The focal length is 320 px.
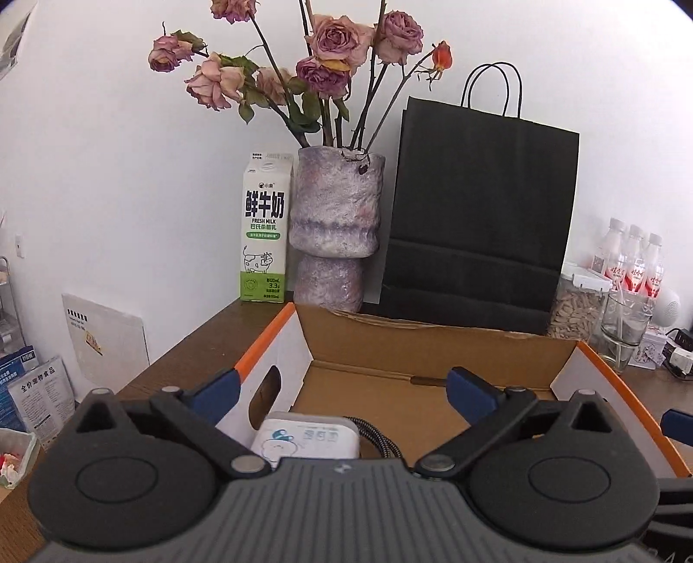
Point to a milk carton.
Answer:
(264, 229)

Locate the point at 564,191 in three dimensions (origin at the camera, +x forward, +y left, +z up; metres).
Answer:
(0.345, -0.294, 0.132)

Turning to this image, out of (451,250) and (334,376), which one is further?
(451,250)

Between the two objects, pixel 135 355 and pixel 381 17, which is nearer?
pixel 381 17

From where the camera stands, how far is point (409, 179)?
0.397 meters

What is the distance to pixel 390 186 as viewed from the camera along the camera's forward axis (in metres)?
0.477

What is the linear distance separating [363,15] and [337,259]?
439 millimetres

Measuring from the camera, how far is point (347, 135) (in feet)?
1.310

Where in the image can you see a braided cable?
(383, 439)

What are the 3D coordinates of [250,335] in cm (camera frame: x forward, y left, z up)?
(40.1, 12.0, -5.8)

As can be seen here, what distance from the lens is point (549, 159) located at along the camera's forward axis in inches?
13.52

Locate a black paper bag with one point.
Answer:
(481, 216)

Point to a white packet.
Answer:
[310,439]

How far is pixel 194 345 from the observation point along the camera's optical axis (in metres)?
0.358

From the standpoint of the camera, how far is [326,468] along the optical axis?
58mm

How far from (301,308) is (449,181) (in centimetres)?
25.0

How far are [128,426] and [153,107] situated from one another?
729 millimetres

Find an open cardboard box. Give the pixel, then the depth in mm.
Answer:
(433, 346), 317 mm

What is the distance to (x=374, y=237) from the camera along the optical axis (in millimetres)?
449

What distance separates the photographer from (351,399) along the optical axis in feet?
0.972

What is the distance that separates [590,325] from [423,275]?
29.5 centimetres

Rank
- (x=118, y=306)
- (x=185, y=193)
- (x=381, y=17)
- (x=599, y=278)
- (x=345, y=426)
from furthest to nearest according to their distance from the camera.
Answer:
(x=118, y=306) > (x=185, y=193) > (x=599, y=278) > (x=381, y=17) > (x=345, y=426)
